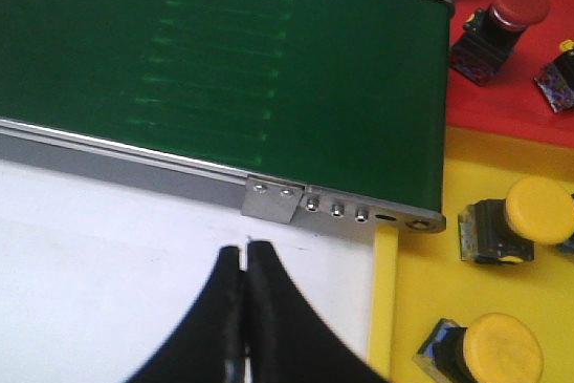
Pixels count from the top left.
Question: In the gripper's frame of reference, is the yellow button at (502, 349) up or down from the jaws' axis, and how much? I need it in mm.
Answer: Down: 110 mm.

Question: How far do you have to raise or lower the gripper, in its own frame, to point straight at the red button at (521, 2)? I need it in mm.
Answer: Up: 37 mm.

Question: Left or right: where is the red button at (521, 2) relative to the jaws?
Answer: Right.

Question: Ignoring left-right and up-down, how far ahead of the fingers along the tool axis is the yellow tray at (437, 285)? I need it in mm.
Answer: Approx. 187 mm.

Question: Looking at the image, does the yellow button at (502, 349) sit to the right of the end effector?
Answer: Yes.

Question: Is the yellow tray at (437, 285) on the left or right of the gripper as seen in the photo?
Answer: Right.

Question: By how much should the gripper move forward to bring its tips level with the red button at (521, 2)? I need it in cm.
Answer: Approx. 25.7 cm.

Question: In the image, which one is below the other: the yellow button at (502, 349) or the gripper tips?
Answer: The yellow button at (502, 349).

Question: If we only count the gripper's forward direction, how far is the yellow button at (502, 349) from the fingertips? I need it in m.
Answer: Approx. 0.103 m.

